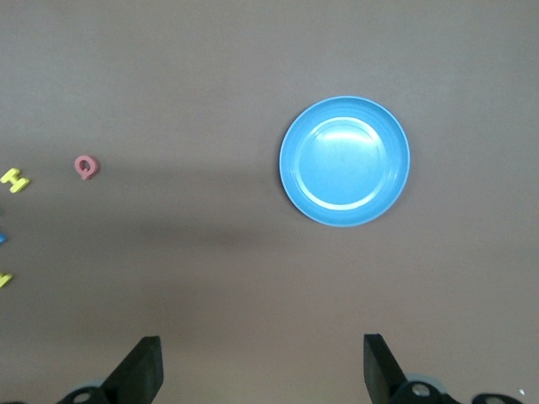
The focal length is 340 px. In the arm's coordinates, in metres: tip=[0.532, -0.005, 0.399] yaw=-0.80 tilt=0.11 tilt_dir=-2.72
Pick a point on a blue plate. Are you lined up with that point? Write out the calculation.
Blue plate: at (344, 151)
Where the gripper would land: (286, 196)
Offset right in the image ≈ 0.090 m
Offset up in the image ≈ 0.070 m
Image right, in the arm's axes = (cos(yaw), sin(yaw)) = (cos(-0.80), sin(-0.80)) = (0.697, -0.717)
Image up, in the arm's axes = (-sin(yaw), cos(yaw)) = (0.717, 0.697)
Move = offset right × image right + offset up × image up = 0.090 × (0.697, -0.717) + 0.070 × (0.717, 0.697) = (0.113, -0.016) m
New position = tip + move = (0.532, -0.005) + (0.113, -0.016) = (0.645, -0.021) m
Distance to move = √(0.113² + (-0.016)²) = 0.114 m
Lined up (within 0.02 m)? 0.114 ≥ 0.02, so no
